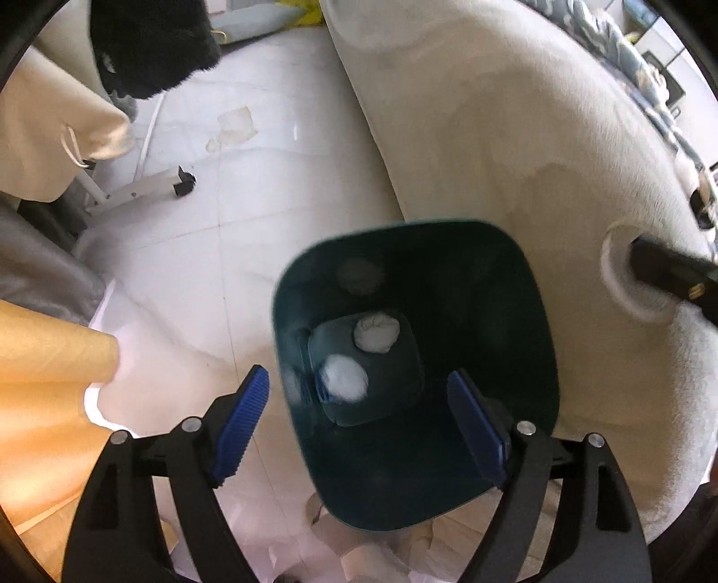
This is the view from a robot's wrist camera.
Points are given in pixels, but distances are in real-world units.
Pixel (167,398) and pixel (441,391) sit about 46 cm from each other.
In this image, the depth of pixel (451,98) is roughly 24 cm.
Pixel (263,458) and pixel (370,117) are 65 cm apart.
The range from the camera to pixel (256,235) is 46 cm.
Looking through the camera, pixel (263,458) is about 38 cm away.
